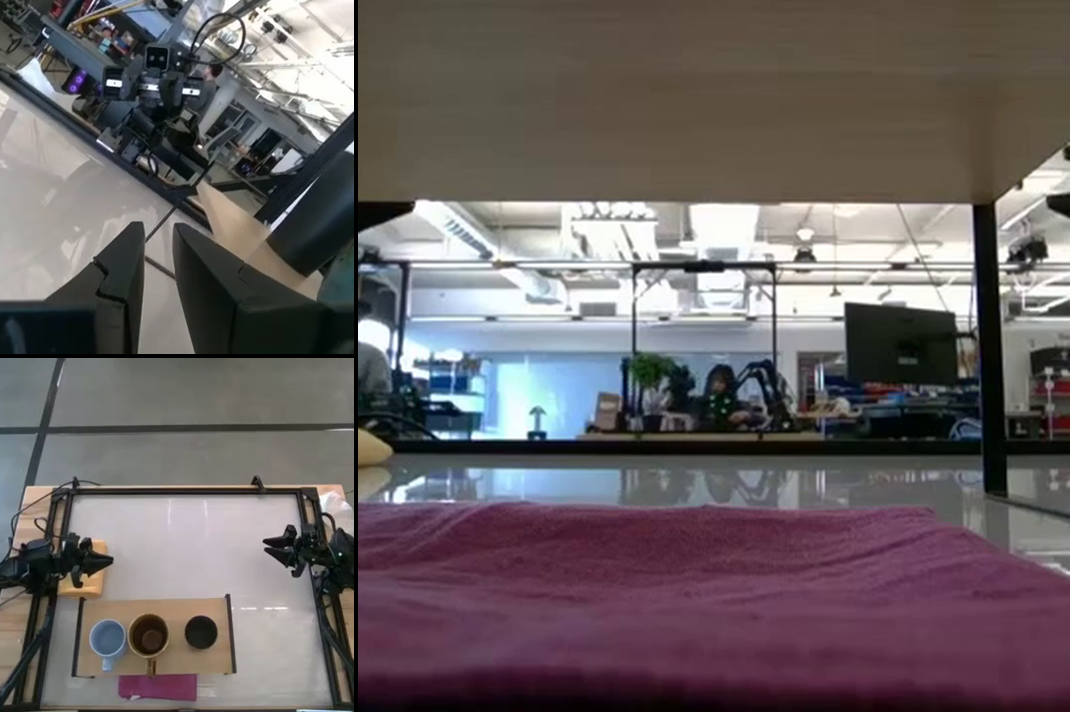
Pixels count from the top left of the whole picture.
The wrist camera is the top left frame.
Along the gripper's pointing direction, how far is the fingertip plane from the black cup at <333, 213> (inches)?
Answer: Approx. 8.3 inches
Could you work out how far sideways the hand must move to line up with the black cup at <333, 213> (inches)?
Answer: Right: 8.2 inches
